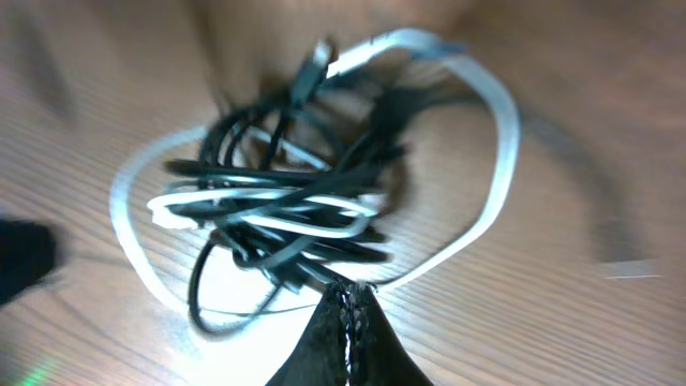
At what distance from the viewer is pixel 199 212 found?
15.7cm

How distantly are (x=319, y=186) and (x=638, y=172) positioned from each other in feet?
0.531

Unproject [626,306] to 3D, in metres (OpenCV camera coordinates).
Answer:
(0.161, 0.064, 0.193)

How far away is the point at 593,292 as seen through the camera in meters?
0.194

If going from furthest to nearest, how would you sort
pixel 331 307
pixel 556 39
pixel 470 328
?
pixel 470 328 → pixel 556 39 → pixel 331 307

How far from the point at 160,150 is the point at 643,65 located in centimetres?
25.9

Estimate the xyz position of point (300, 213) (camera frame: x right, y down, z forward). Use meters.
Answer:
(-0.018, 0.010, 0.159)

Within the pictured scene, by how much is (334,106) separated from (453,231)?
96mm

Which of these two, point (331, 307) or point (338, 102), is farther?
point (338, 102)

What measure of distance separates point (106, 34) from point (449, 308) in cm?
25.5

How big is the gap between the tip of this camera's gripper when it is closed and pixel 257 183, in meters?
0.081

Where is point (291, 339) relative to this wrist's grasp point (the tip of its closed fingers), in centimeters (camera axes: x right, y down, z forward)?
(-3.2, 6.3, 13.5)

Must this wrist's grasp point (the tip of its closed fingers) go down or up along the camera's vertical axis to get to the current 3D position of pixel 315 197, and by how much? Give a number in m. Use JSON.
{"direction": "up", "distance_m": 0.032}

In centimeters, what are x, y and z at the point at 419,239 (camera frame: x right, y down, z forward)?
(4.6, 2.8, 20.0)

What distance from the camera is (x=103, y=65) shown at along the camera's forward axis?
20.1 centimetres

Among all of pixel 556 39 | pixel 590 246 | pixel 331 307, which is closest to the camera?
pixel 331 307

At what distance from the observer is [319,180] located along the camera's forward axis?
0.158 metres

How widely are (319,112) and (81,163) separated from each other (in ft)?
0.517

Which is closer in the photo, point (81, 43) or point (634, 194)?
point (634, 194)

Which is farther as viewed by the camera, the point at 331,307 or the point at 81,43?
the point at 81,43

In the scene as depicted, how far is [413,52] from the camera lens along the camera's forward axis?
176mm

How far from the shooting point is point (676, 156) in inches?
6.73

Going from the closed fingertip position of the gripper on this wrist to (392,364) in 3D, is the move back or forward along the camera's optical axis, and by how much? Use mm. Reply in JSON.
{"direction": "back", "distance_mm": 38}

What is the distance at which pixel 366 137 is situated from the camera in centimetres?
18.8

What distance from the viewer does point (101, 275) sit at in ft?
0.782

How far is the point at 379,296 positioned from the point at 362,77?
0.128m

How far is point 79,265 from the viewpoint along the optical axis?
23.9 centimetres
